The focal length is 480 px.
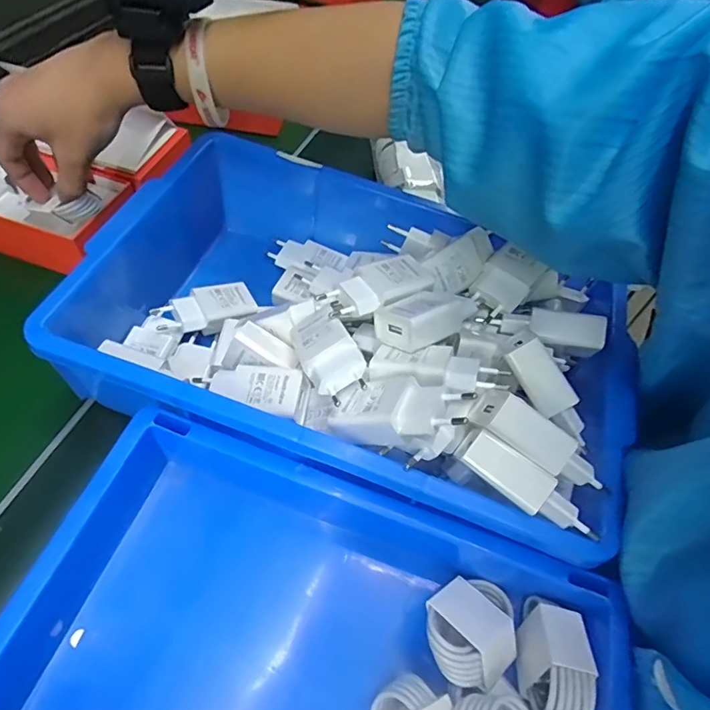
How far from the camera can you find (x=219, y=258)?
1.516ft

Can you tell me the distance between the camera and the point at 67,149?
350mm

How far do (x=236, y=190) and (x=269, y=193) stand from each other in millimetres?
32

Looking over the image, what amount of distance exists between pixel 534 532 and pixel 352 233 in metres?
0.289

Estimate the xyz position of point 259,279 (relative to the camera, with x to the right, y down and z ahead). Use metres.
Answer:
(-0.091, -0.070, 0.447)

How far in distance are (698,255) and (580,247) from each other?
0.179 ft

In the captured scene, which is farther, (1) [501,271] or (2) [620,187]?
(1) [501,271]

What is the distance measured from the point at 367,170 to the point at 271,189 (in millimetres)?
166

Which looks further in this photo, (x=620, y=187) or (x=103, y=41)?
(x=103, y=41)

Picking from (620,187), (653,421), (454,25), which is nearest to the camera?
(620,187)

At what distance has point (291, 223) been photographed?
1.469ft

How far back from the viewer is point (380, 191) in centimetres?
39.9

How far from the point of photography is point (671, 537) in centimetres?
23.3

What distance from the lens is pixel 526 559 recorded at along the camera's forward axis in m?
0.270

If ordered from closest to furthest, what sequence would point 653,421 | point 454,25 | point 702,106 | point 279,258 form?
point 702,106 < point 454,25 < point 653,421 < point 279,258

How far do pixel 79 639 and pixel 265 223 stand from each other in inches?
13.94

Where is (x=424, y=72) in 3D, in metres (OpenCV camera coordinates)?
(0.039, -0.163, 0.286)

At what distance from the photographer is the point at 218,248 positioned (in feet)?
1.527

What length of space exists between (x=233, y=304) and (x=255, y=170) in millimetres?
123

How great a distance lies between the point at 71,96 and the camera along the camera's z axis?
0.331m

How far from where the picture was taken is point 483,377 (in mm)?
303

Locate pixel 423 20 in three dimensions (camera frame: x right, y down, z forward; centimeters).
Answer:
(3.8, -19.3, 28.6)
